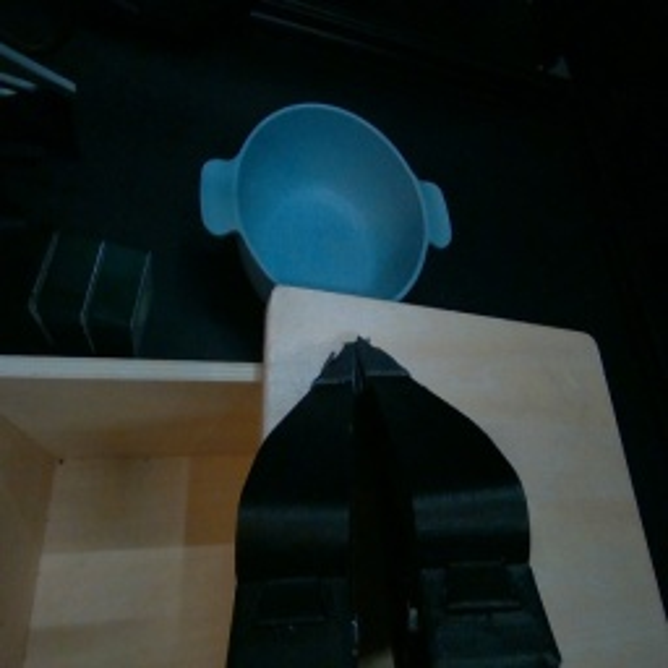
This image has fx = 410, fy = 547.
is the camera less than 4 inches away from the surface at column 478, row 551

Yes

The surface at column 465, row 486 — depth? Reply in plain English.

The depth at the surface at column 465, row 486 is 3.0 inches.

How far away does the surface at column 494, row 580 sit from the point where this was shot? Reply in plain English.

The range from the camera to the surface at column 494, row 580 is 2.8 inches.

What is the distance between the camera and the surface at column 481, row 507? Reply in plain English.

The depth of the surface at column 481, row 507 is 2.9 inches.

